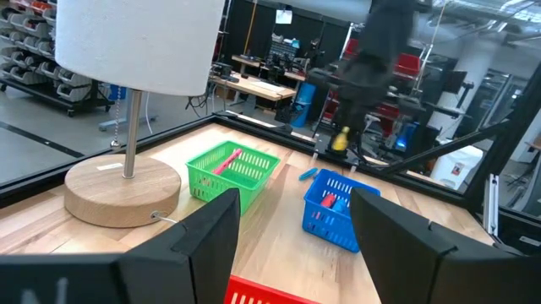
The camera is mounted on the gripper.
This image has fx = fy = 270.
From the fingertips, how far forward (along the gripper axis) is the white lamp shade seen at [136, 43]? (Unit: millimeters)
approximately 185 millimeters
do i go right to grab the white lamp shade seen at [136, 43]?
nope
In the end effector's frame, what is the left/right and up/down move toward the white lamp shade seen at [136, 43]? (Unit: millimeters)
142 millimeters to the left, 67 millimeters up
